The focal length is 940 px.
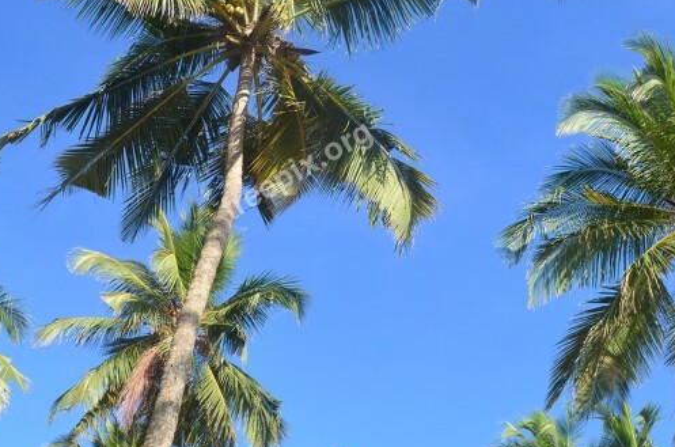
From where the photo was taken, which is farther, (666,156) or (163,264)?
(163,264)

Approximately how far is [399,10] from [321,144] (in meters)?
2.36

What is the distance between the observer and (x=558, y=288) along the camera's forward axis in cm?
1602

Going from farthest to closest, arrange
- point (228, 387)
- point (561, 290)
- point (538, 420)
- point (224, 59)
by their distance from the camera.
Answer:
point (538, 420), point (228, 387), point (561, 290), point (224, 59)

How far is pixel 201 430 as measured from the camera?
2093 cm

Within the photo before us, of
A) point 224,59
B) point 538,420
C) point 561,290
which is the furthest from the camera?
point 538,420

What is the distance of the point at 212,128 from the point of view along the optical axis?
48.4 ft

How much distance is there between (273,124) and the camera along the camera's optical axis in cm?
1400

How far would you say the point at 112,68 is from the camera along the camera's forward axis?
549 inches

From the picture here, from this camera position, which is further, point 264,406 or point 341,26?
point 264,406

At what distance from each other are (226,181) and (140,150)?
2.36m

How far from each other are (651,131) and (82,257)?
13008 mm

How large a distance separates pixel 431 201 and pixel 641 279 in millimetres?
3410

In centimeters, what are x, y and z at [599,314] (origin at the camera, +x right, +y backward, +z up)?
(419, -1505, -145)

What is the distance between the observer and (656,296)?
14.9 meters

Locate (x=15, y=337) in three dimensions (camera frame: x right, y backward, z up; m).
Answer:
(-7.32, -21.23, -2.59)

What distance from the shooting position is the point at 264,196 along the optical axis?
1470 centimetres

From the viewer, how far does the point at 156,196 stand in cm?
1479

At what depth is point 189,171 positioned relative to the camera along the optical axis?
588 inches

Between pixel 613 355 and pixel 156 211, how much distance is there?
7678 mm

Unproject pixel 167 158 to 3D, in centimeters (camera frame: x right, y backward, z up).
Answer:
(-264, -1453, 102)

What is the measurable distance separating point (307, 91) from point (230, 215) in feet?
9.39

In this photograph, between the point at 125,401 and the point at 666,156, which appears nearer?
the point at 666,156
